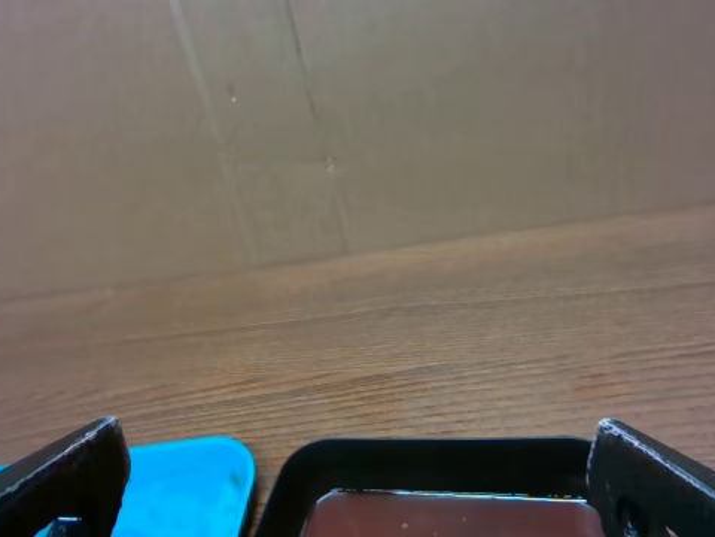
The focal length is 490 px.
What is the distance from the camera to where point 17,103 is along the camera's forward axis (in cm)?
66.2

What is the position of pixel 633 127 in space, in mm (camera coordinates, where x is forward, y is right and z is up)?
(535, 308, 157)

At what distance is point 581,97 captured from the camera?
531mm

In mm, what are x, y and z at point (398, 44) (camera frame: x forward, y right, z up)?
(542, 46, 253)

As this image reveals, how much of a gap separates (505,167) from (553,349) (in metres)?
0.27

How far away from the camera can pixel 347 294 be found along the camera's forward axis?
55.8cm

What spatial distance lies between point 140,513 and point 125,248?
0.49 metres

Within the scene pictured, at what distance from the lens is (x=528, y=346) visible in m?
0.40

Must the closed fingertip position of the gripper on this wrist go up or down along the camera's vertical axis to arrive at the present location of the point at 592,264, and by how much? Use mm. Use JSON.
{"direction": "up", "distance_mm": 38}

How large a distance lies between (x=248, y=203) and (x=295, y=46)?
0.695ft

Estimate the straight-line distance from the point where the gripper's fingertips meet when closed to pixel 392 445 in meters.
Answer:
0.20

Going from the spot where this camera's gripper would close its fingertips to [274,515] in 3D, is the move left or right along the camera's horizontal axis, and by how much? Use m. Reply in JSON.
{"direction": "left", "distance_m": 0.044}

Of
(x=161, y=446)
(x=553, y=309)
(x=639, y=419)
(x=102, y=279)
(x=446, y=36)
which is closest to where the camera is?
(x=639, y=419)

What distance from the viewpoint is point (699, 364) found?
1.118 feet

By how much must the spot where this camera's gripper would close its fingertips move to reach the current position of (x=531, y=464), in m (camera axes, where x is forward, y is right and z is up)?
(0.171, 0.096, -0.074)

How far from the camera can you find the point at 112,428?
91 millimetres

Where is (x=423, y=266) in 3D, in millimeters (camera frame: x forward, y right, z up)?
(581, 80, 3)

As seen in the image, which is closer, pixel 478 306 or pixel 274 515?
pixel 274 515

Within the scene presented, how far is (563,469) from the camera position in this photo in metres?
0.26

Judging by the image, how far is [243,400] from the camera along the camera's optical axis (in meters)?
0.43

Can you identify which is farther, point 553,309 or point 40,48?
point 40,48

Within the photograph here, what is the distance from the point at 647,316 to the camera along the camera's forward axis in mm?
401

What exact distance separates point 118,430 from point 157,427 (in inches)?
14.34

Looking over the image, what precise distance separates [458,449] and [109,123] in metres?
0.62

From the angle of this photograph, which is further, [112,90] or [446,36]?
[112,90]

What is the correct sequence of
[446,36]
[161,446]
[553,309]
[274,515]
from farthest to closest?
[446,36], [553,309], [161,446], [274,515]

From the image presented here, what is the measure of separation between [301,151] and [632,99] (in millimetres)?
384
